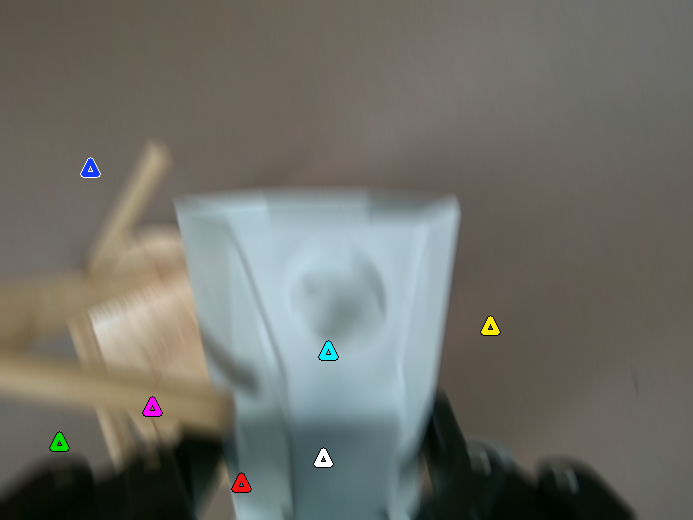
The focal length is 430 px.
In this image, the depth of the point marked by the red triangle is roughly 0.14 metres.
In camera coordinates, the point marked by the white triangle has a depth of 0.12 metres.
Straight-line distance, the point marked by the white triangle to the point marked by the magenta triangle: 0.05 metres.
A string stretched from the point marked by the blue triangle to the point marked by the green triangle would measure 0.22 metres.
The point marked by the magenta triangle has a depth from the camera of 0.09 metres.
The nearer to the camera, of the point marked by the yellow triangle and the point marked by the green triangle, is the point marked by the green triangle.
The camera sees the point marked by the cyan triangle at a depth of 0.12 metres.
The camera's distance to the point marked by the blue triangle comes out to 0.34 metres.
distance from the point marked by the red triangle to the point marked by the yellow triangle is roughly 0.33 metres
